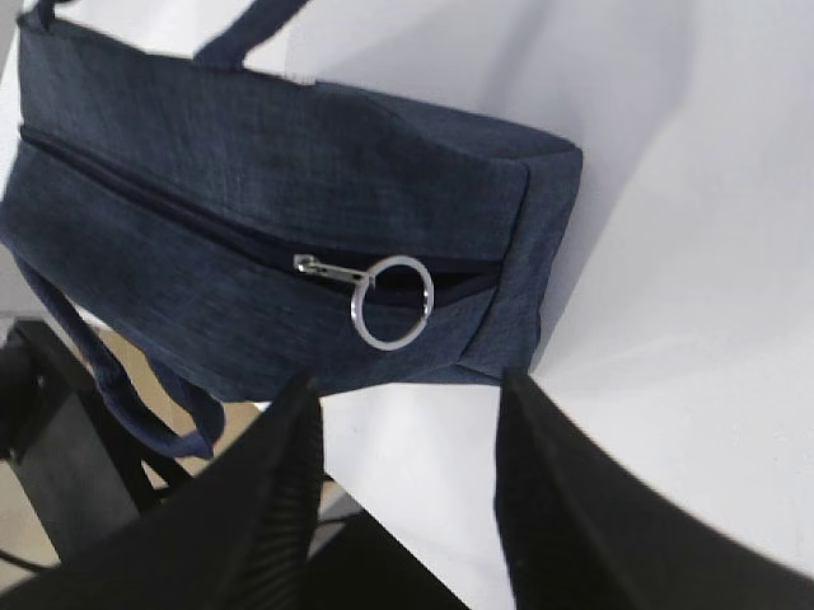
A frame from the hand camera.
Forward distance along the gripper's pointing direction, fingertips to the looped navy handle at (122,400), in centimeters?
17.0 cm
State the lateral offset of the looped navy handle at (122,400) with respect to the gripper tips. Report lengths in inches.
5.5 in left
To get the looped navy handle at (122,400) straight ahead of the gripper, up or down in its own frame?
down
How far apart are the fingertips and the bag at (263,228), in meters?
0.097 m
